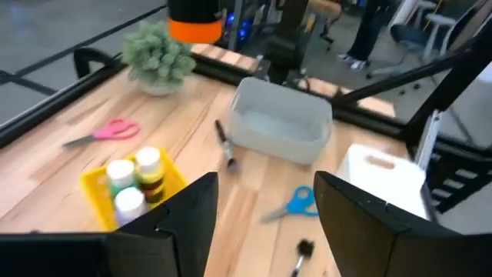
(1) If the image centre were the origin and the x-axis pointed left, would the spiky green plant's x value be negative or positive?
Solution: positive
(2) Scanning this photo from bottom to top, which of the spiky green plant or the bottle at pixel 147,157 do you reach last?
Solution: the spiky green plant
(3) If a function returns true when its first argument is nearer the camera, does `check(the spiky green plant, the bottle at pixel 147,157)` return true?
Solution: no
(4) Pushed sideways the short way to the frame's border, which border does the spiky green plant hit, right or left?
Solution: left
